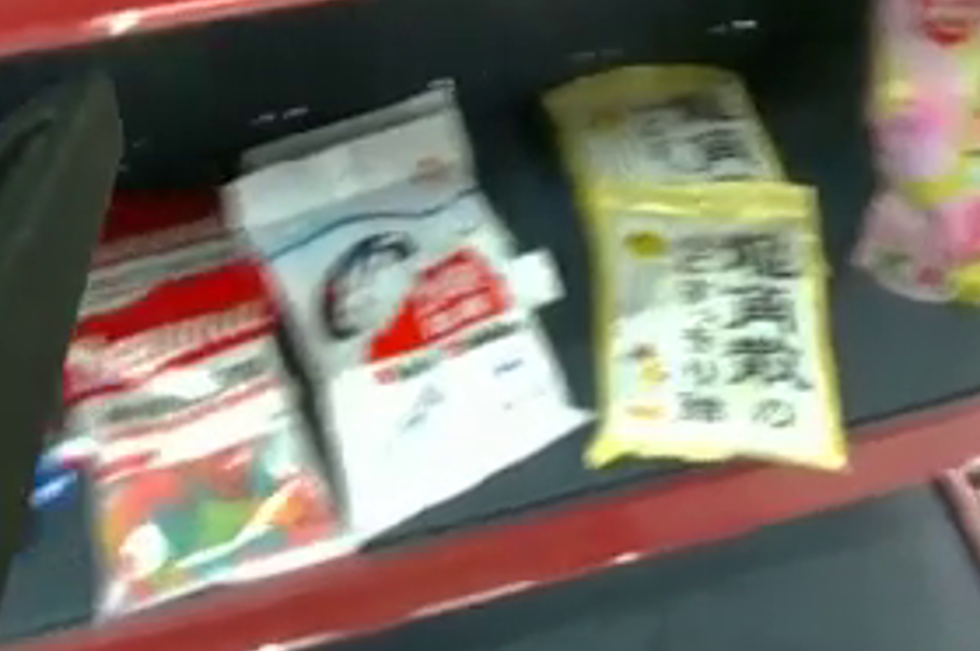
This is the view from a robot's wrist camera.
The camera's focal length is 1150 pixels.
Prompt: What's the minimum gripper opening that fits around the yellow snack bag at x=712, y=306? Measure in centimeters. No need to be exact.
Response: 13cm

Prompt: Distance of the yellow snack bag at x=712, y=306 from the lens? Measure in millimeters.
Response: 647mm

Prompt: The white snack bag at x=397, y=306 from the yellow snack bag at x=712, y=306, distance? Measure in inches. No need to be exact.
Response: 7in

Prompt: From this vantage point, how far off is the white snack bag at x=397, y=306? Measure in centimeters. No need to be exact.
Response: 62cm

